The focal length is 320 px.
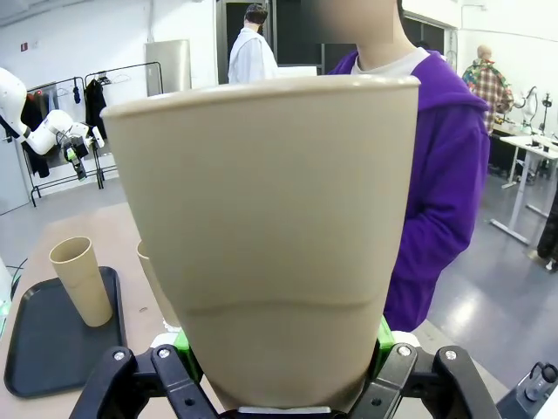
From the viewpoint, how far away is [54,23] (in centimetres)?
271.1

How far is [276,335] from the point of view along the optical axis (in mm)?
82

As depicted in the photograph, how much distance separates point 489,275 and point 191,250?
98.31 inches

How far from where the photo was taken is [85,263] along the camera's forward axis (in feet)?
1.472

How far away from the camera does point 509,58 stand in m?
4.319

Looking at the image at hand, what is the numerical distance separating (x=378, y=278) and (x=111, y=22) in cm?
463.2

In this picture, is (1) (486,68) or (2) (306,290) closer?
(2) (306,290)

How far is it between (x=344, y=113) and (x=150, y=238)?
0.054 meters

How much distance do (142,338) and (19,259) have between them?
9.129ft

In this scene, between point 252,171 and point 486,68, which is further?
point 486,68

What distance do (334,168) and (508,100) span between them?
3.486 metres

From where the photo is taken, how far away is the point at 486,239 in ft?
7.948

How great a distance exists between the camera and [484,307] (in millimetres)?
1702

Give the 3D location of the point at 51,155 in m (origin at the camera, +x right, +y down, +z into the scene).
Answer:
(-3.059, -0.808, 3.317)

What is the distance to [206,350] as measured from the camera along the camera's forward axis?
0.091m

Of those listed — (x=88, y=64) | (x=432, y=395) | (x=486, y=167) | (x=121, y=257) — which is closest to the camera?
(x=432, y=395)

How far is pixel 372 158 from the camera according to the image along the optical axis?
0.062m

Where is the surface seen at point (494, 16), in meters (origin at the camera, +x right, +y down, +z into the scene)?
(4.110, -3.912, 4.254)

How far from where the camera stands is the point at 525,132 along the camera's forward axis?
3344 millimetres

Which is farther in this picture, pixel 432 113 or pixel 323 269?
pixel 432 113

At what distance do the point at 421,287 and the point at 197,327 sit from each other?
0.644 metres

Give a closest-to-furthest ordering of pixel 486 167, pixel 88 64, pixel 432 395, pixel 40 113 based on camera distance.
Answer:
pixel 432 395 → pixel 486 167 → pixel 40 113 → pixel 88 64

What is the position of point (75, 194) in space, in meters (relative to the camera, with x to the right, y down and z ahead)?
(-2.736, -0.303, 3.530)
